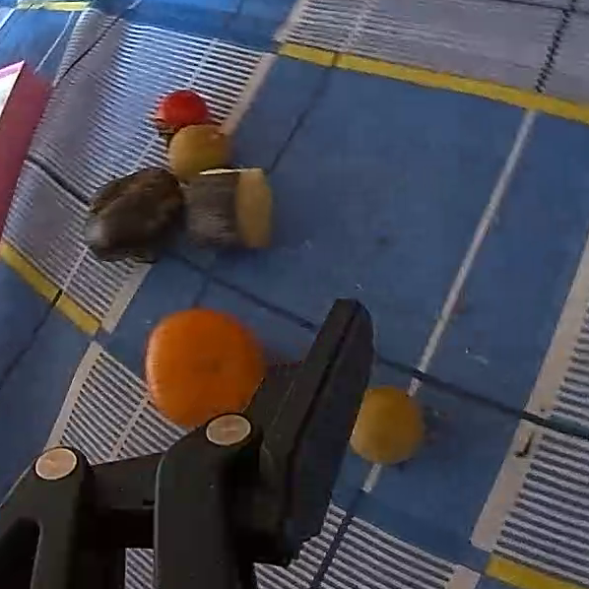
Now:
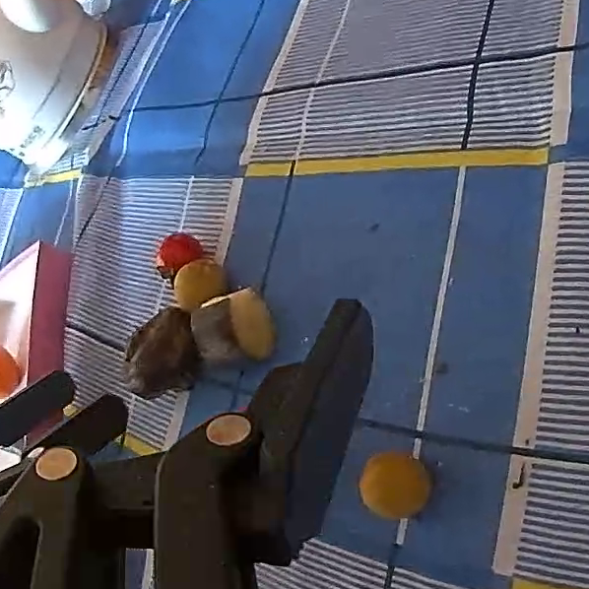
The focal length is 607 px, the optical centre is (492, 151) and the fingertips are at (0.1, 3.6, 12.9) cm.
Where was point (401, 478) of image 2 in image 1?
[388, 420]
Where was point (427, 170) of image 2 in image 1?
[491, 102]
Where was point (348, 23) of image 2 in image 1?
out of view
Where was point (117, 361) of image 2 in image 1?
[78, 209]
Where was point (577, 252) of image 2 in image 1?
out of view
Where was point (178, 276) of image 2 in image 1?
[178, 136]
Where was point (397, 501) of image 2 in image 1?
[377, 444]
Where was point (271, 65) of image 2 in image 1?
out of view
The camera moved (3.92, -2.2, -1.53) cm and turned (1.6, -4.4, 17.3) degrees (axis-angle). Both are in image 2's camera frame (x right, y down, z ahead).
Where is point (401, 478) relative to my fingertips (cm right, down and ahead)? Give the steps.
Match in image 1: (388, 420)
Lens distortion: too large to triangulate
Depth ≈ 17.4 cm
Right of the camera ≈ -2.9 cm
Down from the camera ≈ 10.6 cm
From the fingertips = (right, down, depth) - fingertips = (-2.9, 10.6, 17.4) - (0.1, 3.6, 12.9) = (-3.0, 7.0, 4.5) cm
Between the fingers? no
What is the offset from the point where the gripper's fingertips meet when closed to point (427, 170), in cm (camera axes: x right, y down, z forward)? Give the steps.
Match in image 1: (491, 102)
Lens distortion: small
With the camera's turn undone = (491, 102) rotated by (-1.6, 4.4, -17.3) degrees = (525, 114)
Disparity in x = 525 - 427 = 98 px
Pixels from centre = 525 - 492 = 33 px
Depth = (focal length × move right - pixels from centre × move ahead) / disparity = (607 × 3.92 - 33 × (-1.53)) / 98 = (2379.44 - (-50.49)) / 98 = 2429.93 / 98 = 24.8 cm
Right of the camera = (x - centre x) × depth / focal length = (427 - 492) × 24.8 / 607 = -2.7 cm
Down from the camera = (y - centre y) × depth / focal length = (170 - 151) × 24.8 / 607 = 0.8 cm
From the fingertips = (right, down, depth) - fingertips = (-2.7, 0.8, 24.8) - (0.1, 3.6, 12.9) = (-2.8, -2.8, 11.9) cm
Between the fingers? no
